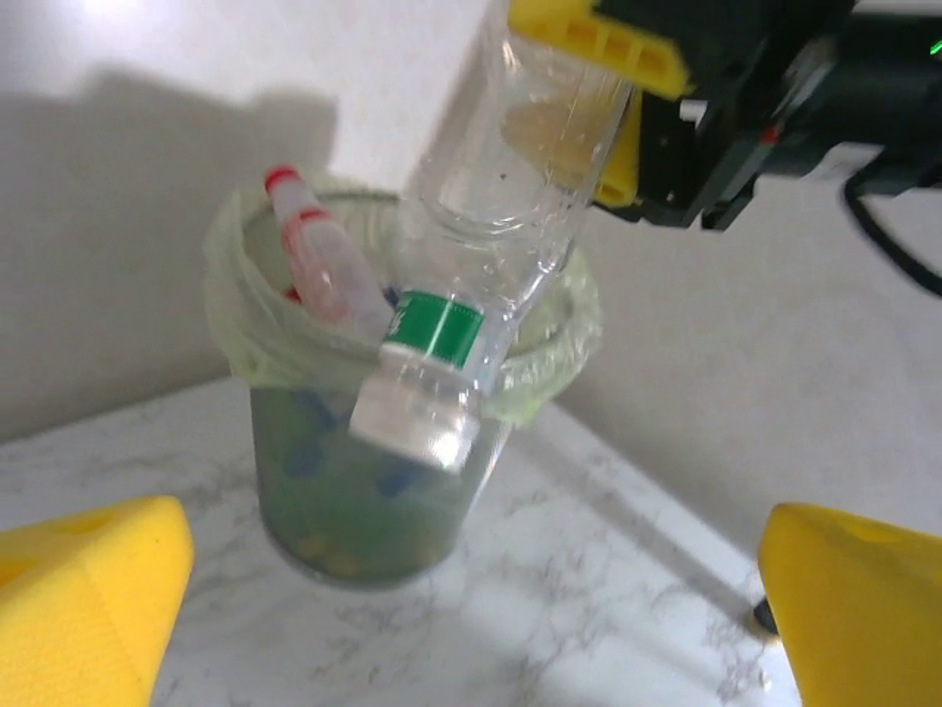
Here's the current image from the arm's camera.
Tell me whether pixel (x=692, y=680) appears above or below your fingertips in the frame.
In the frame, pixel (x=692, y=680) is below the fingertips.
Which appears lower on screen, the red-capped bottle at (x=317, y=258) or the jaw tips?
In the image, the jaw tips appear lower than the red-capped bottle at (x=317, y=258).
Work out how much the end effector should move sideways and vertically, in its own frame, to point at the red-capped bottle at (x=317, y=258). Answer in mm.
Move 112 millimetres to the left and 68 millimetres down.
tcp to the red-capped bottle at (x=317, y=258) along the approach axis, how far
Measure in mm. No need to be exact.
Something like 309 millimetres.
